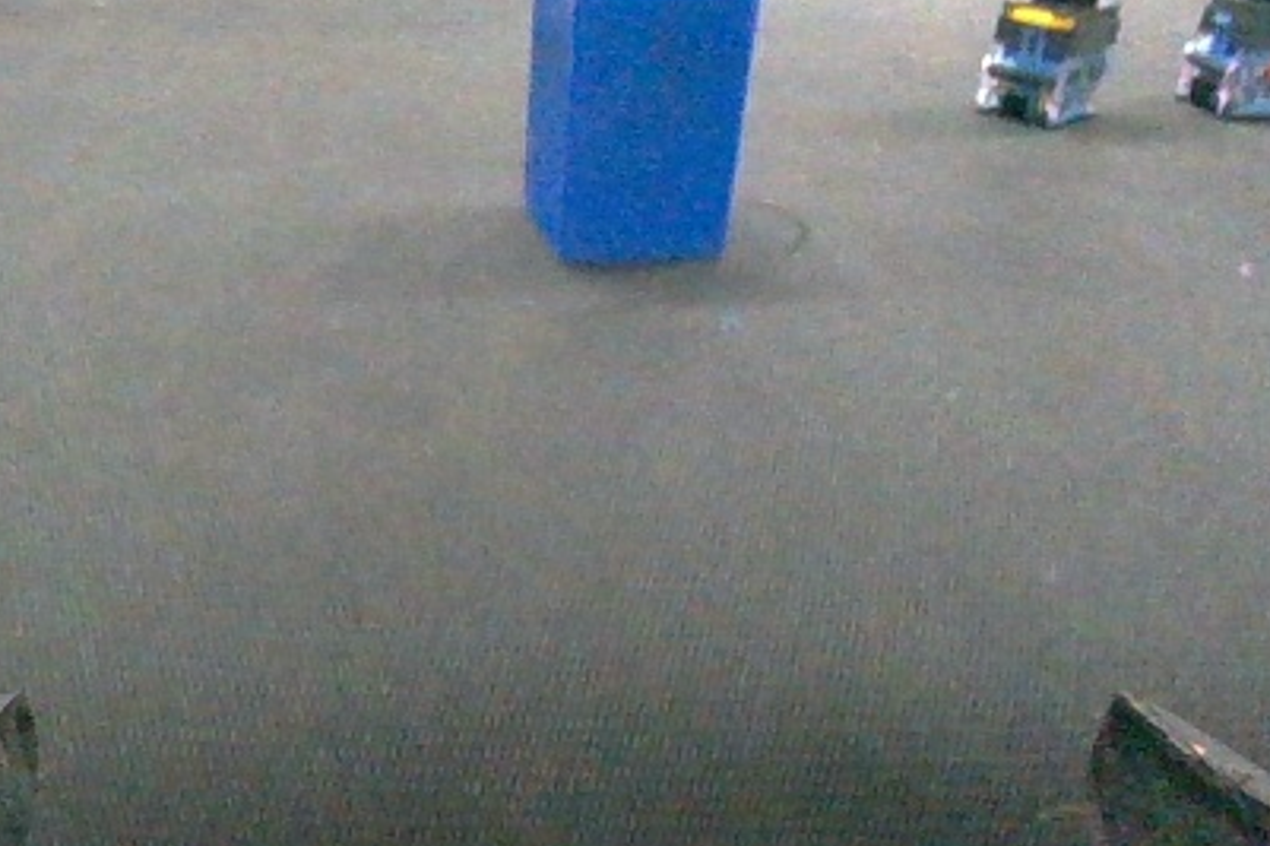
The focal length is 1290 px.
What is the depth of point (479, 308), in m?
0.312
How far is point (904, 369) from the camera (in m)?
0.289
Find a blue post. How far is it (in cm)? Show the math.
Location: (644, 7)
Opposite edges: (534, 66), (749, 76)
Apparent size = √((749 - 534)² + (76 - 66)²) = 215 px
True size ≈ 5.4 cm
Distance from the camera = focal length × true size / apparent size = 1290 × 5.4 / 215 = 32.4 cm
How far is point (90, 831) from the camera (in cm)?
19.0
